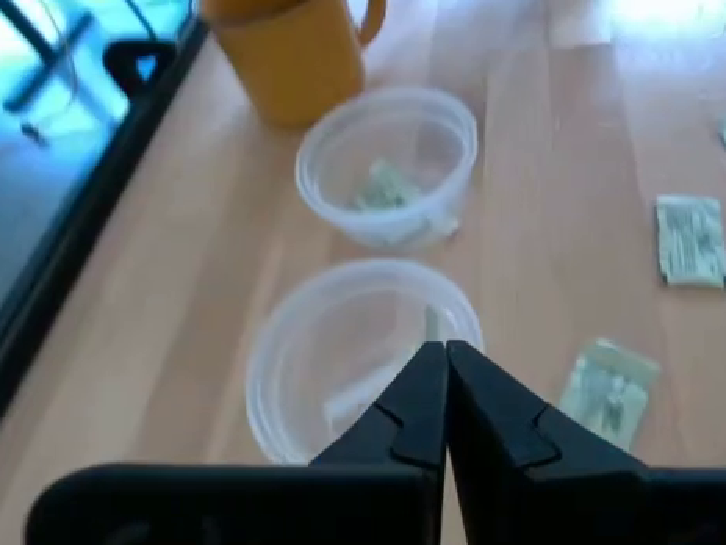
**What is the true 3D distance from the surface at <360, 210> to the surface at <452, 113>? [mm]**
85 mm

**Give me the depth of the surface at <576, 357>. [mm]**
243 mm

**Which is closer: the surface at <216, 110>, the surface at <363, 146>?**
the surface at <363, 146>

**Distance of the surface at <431, 440> from the lens? [mm]**
63 mm

**In three-dimensional space, how far apart are the surface at <714, 387> and the surface at <216, 110>? [mm]**
417 mm

**What's the distance between the surface at <576, 357> and the surface at <431, 440>? [mm]**
205 mm

**What distance separates the surface at <452, 113> from the camera? [mm]**
300 mm

